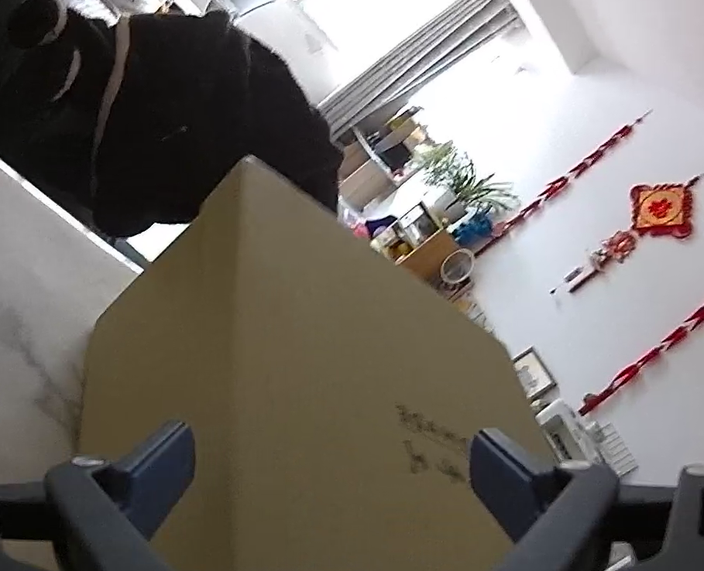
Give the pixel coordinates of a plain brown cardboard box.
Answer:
[300, 356]

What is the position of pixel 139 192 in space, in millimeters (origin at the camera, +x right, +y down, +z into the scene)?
(-336, -150, 862)

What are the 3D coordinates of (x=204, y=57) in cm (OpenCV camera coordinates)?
(-23.1, -36.4, 84.5)

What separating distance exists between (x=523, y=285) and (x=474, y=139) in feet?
5.285

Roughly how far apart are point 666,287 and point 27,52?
106.30 inches

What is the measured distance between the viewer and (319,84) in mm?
4747

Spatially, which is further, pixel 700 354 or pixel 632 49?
pixel 632 49

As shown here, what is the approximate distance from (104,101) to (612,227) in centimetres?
280.0

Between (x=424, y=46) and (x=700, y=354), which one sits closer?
(x=700, y=354)

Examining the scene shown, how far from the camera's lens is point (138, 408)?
0.755 feet

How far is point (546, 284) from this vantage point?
9.870 feet

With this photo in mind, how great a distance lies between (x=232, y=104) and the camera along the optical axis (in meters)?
0.887

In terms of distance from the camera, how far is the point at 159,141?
82.7 centimetres

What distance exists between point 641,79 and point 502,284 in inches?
71.70

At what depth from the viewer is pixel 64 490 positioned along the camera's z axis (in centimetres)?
8.4

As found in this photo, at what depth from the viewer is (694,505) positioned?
0.074m

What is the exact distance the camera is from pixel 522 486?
10.9 centimetres

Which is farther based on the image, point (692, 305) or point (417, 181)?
point (417, 181)
